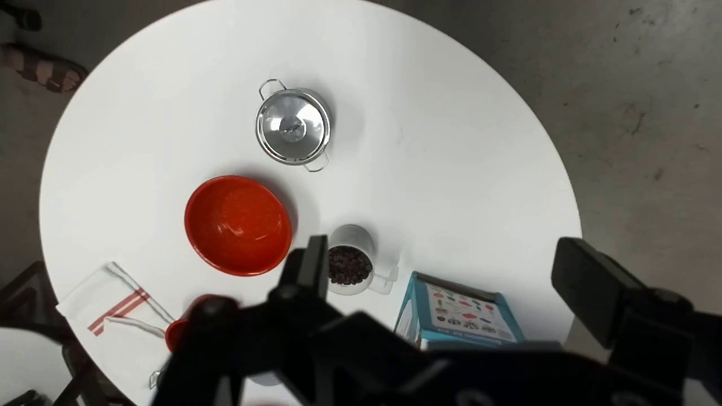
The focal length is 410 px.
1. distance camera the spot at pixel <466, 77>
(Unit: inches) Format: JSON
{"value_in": 22.1}
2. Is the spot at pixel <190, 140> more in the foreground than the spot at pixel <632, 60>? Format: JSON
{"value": true}
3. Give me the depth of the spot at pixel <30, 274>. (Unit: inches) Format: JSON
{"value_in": 66.7}
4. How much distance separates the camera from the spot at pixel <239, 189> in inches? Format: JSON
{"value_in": 25.7}
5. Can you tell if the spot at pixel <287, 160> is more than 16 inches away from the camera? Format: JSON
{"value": true}
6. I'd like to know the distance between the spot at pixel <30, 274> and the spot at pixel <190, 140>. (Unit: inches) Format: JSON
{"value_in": 61.7}
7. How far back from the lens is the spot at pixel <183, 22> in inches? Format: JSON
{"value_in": 22.6}
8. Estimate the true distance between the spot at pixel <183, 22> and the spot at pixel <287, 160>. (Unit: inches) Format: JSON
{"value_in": 9.6}
